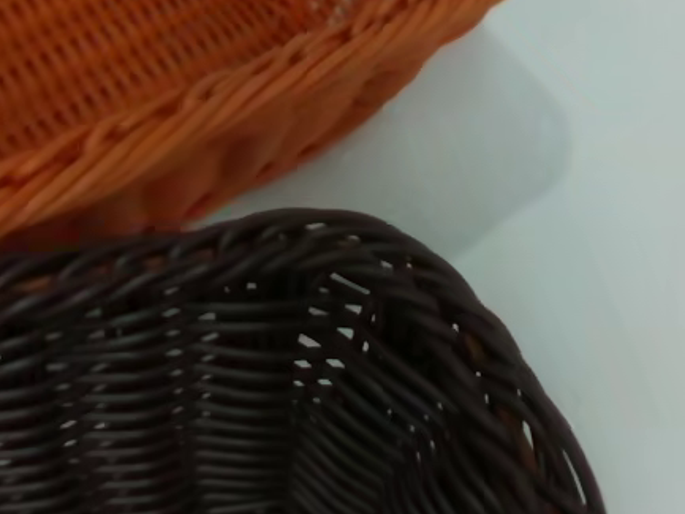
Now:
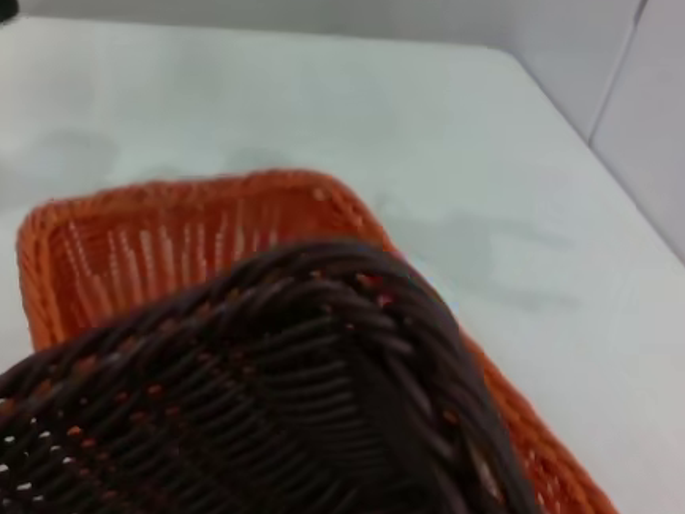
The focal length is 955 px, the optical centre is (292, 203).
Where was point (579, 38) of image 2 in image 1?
out of view
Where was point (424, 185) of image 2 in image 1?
out of view
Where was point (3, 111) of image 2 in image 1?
out of view
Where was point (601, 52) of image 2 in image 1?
out of view
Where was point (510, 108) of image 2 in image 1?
out of view
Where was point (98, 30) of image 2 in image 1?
out of view
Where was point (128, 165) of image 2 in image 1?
out of view
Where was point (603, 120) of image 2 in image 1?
out of view
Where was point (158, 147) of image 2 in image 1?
out of view
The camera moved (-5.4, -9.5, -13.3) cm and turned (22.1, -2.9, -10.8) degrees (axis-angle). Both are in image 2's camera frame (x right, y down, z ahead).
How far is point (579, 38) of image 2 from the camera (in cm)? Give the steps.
Match in image 1: out of view, so can't triangulate
Depth by eye ≈ 87.7 cm
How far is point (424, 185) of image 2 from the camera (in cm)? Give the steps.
Match in image 1: out of view, so can't triangulate
Depth by eye ≈ 74.8 cm
